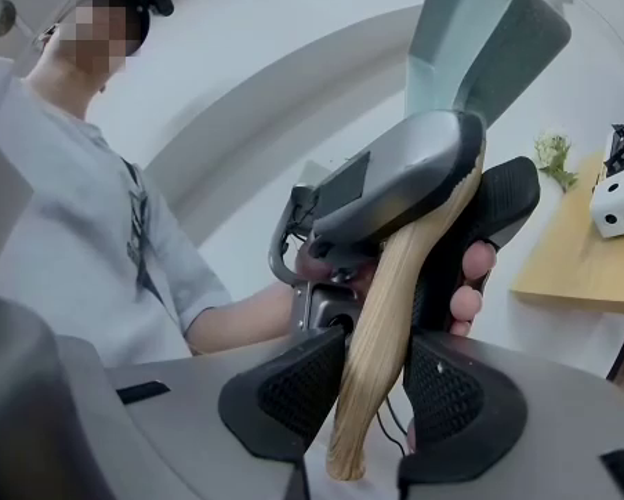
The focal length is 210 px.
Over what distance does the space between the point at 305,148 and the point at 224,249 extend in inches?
12.34

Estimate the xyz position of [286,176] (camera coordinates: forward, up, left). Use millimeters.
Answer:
(490, 174, 66)

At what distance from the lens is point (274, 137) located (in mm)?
509

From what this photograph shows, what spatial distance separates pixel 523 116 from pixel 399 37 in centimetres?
48.1

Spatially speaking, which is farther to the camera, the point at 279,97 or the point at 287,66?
the point at 279,97

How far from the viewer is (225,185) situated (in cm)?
52.7

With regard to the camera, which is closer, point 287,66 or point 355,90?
point 287,66

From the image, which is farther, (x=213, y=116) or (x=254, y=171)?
(x=254, y=171)

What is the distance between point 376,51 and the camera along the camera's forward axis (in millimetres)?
444

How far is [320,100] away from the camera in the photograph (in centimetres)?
49.4

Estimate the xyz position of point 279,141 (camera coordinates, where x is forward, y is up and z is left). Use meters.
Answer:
(0.504, 0.273, 0.093)

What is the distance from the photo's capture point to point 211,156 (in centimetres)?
50.9

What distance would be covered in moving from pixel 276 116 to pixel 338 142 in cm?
19.7

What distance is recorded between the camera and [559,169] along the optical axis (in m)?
0.28

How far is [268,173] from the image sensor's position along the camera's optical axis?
1.645ft

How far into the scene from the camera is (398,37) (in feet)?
1.36

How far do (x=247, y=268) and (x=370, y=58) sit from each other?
2.255ft

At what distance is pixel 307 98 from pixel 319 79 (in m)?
0.06

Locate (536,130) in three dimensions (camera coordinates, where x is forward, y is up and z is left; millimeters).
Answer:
(341, 368, -677)

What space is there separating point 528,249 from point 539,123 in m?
0.46

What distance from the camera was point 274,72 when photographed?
388 millimetres
